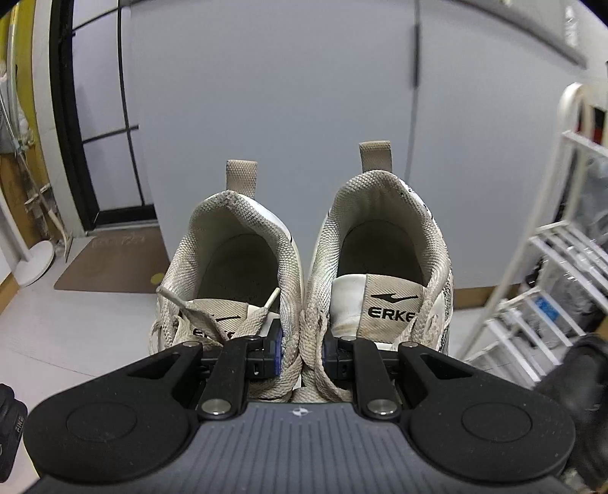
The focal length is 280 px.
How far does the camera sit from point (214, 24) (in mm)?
318

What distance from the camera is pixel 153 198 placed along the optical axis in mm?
495

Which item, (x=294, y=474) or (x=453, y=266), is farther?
(x=453, y=266)

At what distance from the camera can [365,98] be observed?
405 millimetres

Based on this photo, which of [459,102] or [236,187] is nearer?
[236,187]

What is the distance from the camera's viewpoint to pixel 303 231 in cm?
55.4

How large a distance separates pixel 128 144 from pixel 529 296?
137.2 centimetres

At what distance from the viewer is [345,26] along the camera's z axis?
33.0 centimetres

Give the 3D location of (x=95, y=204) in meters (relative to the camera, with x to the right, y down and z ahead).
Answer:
(-0.951, -0.244, 1.030)

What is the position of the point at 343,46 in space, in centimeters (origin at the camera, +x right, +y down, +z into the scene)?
(6.7, -33.4, 35.2)

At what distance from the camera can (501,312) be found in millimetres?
437

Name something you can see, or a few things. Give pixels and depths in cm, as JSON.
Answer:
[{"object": "white rack", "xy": [532, 266], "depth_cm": 62.7}]

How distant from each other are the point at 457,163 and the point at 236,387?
0.561 metres

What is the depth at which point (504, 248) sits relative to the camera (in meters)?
0.591

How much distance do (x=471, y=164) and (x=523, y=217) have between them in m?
0.238

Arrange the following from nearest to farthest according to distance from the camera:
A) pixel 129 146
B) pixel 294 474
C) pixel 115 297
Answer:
pixel 294 474
pixel 115 297
pixel 129 146

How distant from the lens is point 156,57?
33.7 centimetres

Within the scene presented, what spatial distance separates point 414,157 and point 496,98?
0.749ft
